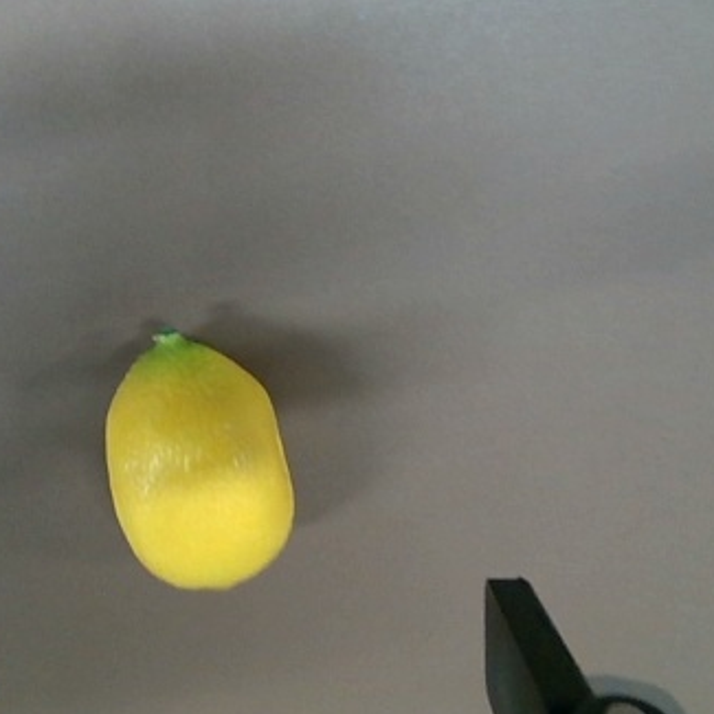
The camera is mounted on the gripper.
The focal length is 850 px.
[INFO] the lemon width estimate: 2.3 inches
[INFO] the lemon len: 3.5 inches
